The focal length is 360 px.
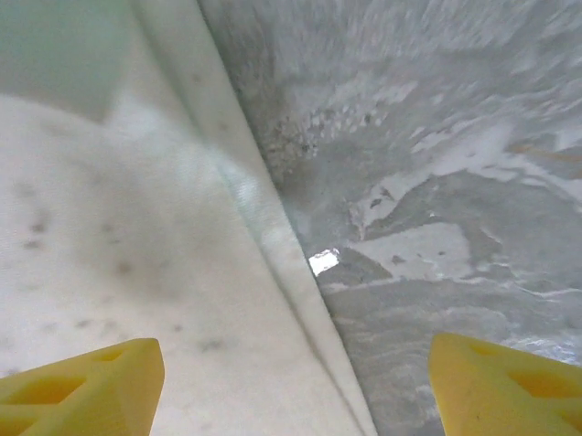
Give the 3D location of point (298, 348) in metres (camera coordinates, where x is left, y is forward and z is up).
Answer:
(-0.003, 0.117, -0.043)

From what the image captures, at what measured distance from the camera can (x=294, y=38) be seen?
80mm

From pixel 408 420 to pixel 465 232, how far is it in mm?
80

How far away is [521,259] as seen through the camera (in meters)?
0.106

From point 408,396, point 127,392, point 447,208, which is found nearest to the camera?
point 127,392

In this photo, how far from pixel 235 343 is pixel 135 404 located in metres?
0.038

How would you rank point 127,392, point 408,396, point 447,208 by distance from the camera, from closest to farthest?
point 127,392, point 447,208, point 408,396

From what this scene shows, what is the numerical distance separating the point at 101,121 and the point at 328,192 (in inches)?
2.31

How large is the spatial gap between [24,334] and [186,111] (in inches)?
3.46

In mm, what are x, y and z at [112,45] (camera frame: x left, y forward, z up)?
(40, 79, 38)

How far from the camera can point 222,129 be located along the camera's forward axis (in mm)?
87

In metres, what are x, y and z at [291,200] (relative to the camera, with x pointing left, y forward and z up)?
(0.000, 0.095, 0.005)

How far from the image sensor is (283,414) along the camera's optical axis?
12.9 centimetres

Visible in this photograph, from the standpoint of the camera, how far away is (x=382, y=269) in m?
0.106

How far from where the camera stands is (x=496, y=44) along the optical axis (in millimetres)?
82

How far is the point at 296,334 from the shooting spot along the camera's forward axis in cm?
11.4

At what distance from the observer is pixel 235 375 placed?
0.120 meters

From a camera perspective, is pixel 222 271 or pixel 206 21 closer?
pixel 206 21

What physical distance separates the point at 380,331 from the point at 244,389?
51mm

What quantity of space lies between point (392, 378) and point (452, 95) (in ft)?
0.310

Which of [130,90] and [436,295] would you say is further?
[436,295]

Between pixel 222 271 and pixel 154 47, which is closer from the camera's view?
pixel 154 47

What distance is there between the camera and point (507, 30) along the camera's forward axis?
0.265 ft
